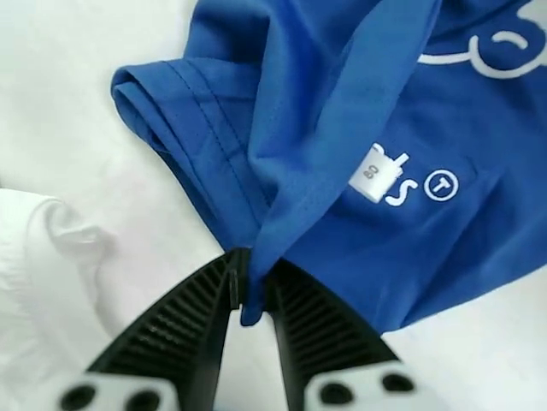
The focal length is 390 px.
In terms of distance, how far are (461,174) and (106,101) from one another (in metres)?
0.159

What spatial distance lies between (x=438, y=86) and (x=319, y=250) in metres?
0.081

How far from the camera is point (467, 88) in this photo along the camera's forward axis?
0.488 feet

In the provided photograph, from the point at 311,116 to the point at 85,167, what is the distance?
114mm

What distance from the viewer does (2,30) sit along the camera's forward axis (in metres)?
0.180

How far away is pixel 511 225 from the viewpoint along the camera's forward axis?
0.153 meters

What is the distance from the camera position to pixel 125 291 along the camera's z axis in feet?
0.671

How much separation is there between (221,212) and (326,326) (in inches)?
3.35

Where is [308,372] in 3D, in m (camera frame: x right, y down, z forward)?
(0.008, 0.035, 0.083)

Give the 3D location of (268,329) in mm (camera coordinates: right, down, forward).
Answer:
(-2, 63, 197)

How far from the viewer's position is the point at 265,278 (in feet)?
0.405

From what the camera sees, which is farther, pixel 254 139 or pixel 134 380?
pixel 254 139

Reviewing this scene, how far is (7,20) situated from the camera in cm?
17.9

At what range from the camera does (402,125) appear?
15.5cm

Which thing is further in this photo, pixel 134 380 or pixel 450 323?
pixel 450 323

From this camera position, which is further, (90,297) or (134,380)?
(90,297)

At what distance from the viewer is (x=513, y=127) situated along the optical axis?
0.150 meters

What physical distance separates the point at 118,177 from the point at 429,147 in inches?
5.61

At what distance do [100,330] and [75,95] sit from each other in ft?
0.353

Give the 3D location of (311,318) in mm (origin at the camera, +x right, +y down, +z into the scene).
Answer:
(10, 29, 98)

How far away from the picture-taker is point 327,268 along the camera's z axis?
0.171 meters
